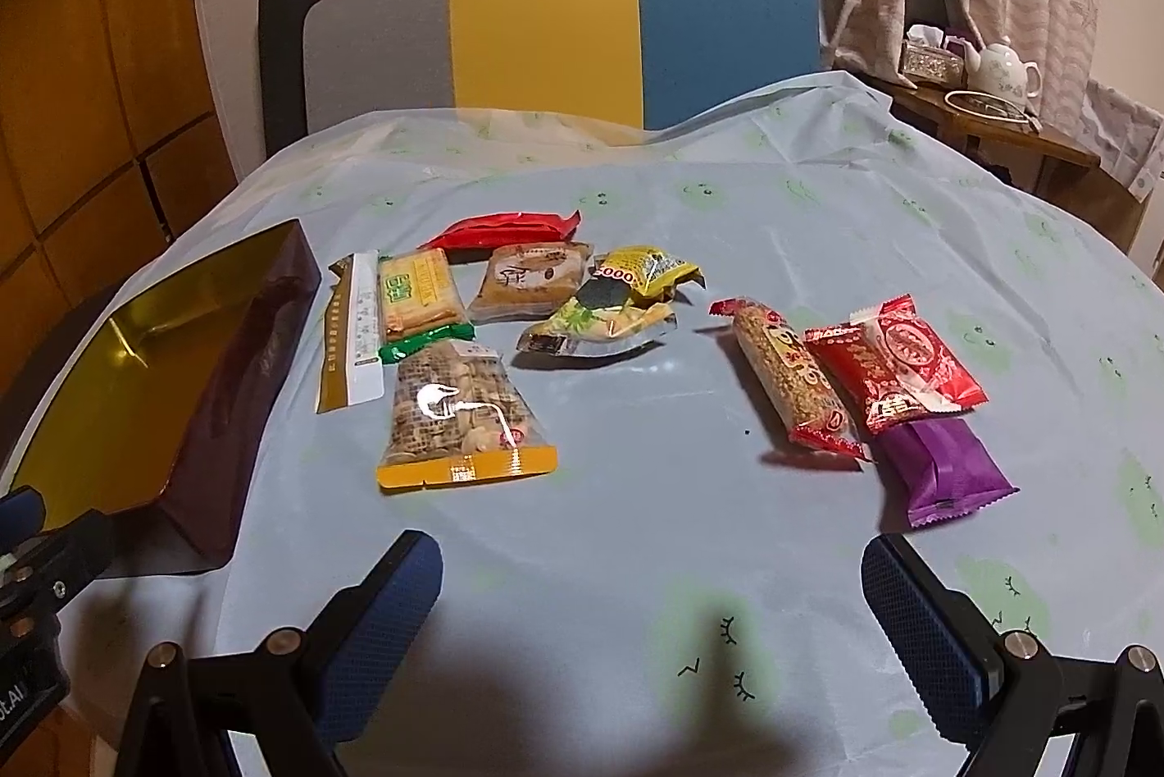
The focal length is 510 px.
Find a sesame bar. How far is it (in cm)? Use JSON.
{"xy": [781, 377], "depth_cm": 22.8}
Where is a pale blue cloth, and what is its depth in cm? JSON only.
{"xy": [735, 222], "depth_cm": 38.5}
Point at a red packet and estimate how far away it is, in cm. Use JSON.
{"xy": [898, 362], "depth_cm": 24.6}
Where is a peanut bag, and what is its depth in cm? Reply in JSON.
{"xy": [459, 410], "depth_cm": 21.1}
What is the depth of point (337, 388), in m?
0.246
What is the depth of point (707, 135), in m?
0.754
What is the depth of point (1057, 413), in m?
0.234
